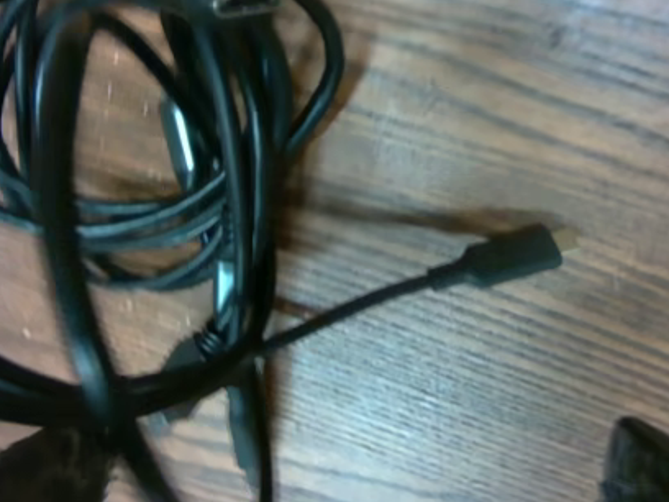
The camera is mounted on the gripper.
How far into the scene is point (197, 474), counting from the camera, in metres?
about 0.204 metres
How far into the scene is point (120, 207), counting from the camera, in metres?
about 0.170 metres
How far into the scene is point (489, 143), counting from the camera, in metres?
about 0.140 metres
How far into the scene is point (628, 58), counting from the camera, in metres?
about 0.125 metres
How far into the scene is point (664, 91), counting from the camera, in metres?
about 0.125 metres
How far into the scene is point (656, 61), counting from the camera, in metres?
about 0.124 metres
